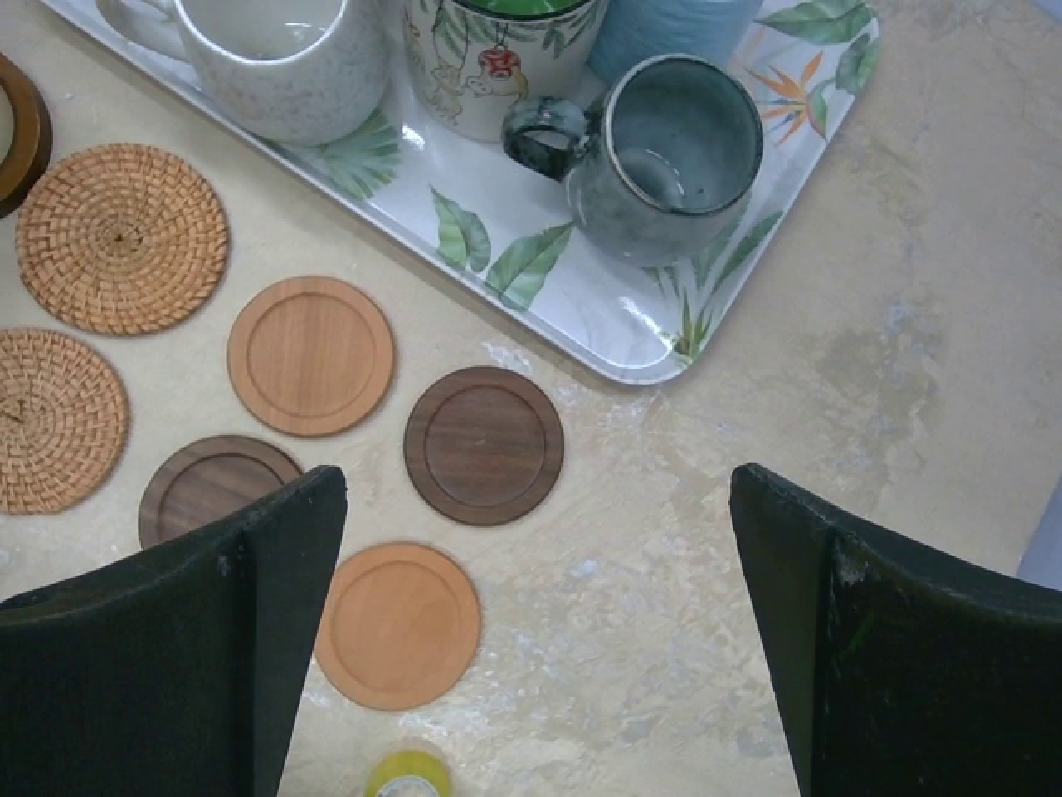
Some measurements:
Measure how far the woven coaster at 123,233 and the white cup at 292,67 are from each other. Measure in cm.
14.6 cm.

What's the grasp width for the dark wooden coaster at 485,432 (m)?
0.089 m.

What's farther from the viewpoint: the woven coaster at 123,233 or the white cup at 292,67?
The woven coaster.

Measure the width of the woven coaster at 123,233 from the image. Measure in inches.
4.3 in.

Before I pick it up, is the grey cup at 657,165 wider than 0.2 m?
No.

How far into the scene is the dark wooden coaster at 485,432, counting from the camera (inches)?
14.6 in.

